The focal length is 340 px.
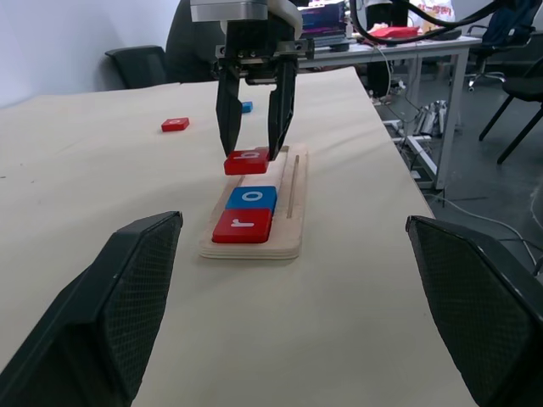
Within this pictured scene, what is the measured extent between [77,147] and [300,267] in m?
0.415

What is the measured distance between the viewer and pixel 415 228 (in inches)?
3.82

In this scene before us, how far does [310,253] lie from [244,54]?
0.150 metres

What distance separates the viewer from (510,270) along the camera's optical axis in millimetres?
65

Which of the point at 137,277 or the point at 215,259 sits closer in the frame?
the point at 137,277

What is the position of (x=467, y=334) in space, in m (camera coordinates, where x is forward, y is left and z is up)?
(0.072, -0.043, -0.028)

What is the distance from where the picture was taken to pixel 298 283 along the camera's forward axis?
194mm

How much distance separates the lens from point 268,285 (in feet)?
0.643

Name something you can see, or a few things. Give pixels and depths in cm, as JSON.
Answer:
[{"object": "wooden tray", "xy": [292, 199], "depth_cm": 26.2}]

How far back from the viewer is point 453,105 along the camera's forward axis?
1104mm

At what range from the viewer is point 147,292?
76 mm

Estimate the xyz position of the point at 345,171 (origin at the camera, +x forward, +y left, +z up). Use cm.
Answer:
(32.0, -7.2, 3.3)

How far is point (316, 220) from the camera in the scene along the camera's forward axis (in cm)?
25.3

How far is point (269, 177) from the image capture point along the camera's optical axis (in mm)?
301

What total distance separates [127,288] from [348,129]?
390 mm

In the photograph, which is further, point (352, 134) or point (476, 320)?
point (352, 134)

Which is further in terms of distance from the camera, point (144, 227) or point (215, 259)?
point (215, 259)
